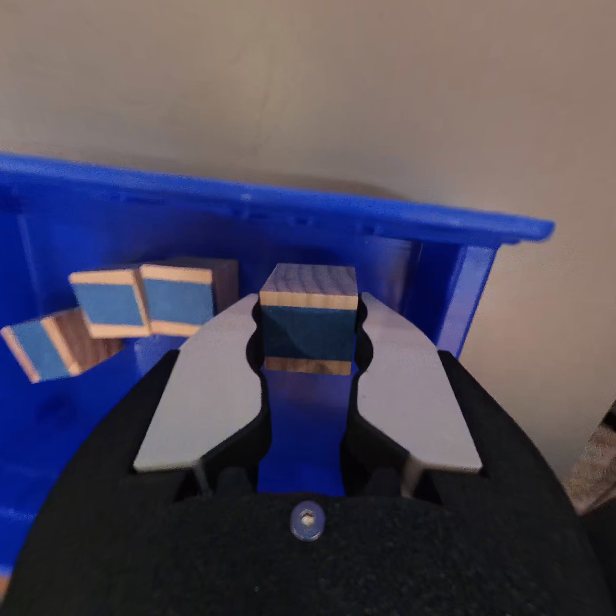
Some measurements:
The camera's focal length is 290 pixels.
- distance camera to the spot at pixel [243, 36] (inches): 6.1
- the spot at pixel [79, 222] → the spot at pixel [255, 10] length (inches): 6.3
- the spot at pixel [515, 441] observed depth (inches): 2.5
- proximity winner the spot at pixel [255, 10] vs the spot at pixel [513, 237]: spot at pixel [513, 237]
